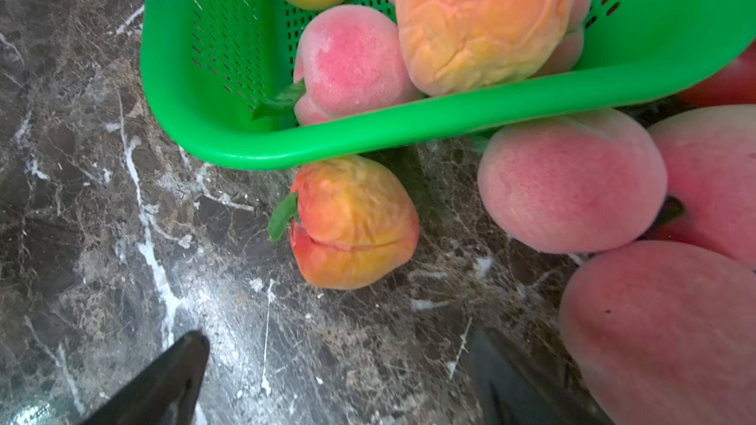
To point directly at the green basket seen at (671, 20), which way does the arm need to shift in the wrist camera view, upward or downward?
A. up
B. down

A

The green basket seen at (671, 20) is on the left or the right of the end effector?
A. right
B. left

A

how far left or right do the fingers have to go to be in line with the orange-red peach seen at (355, 230)
Measure in millimeters.

Right 6 mm

Compute the distance along the gripper's forward axis from the finger tips to the orange-red peach seen at (355, 230).
A. 29 mm
B. 80 mm
C. 132 mm
D. 48 mm

D

i need the depth for the green basket seen at (671, 20)
A. 544 mm
B. 1129 mm
C. 126 mm
D. 262 mm

C

